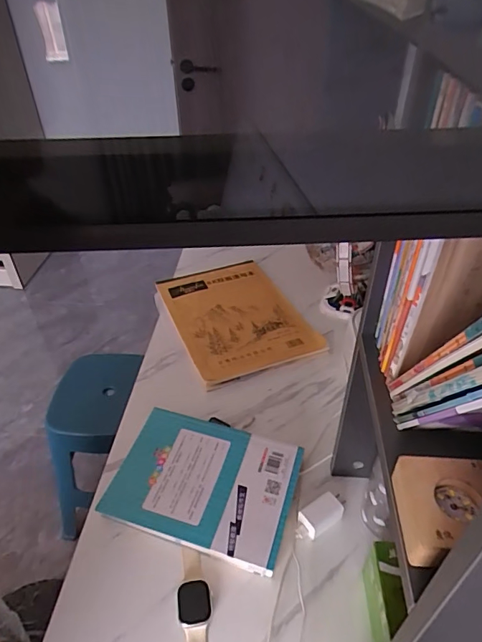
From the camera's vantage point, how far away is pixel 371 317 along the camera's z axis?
0.478m

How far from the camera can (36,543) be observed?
1365mm

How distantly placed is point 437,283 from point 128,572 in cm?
52.2

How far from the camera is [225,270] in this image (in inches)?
44.92

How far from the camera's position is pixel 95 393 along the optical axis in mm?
1240

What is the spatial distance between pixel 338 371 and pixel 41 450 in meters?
1.290

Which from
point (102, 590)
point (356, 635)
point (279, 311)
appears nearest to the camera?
point (356, 635)

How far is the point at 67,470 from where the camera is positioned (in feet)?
4.040

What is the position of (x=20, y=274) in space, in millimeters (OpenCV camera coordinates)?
(-1200, -256, 2406)

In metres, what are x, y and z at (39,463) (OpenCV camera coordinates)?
(-0.724, 0.512, 1.591)

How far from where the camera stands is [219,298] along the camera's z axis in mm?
1017

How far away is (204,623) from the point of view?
52.1 cm

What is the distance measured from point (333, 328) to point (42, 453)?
1.259 meters

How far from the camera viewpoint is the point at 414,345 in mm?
390

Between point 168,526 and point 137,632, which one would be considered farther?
point 168,526

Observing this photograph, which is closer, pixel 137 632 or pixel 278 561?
pixel 137 632

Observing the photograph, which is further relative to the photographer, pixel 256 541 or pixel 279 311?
pixel 279 311

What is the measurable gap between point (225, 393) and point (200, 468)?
181mm

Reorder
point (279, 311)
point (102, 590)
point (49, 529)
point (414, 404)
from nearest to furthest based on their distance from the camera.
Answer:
point (414, 404) → point (102, 590) → point (279, 311) → point (49, 529)

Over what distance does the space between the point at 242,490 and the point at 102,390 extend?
2.364 ft

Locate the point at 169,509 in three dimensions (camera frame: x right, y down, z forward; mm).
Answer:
(-98, 258, 604)

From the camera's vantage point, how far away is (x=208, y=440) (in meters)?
0.691

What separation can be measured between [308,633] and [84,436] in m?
0.743
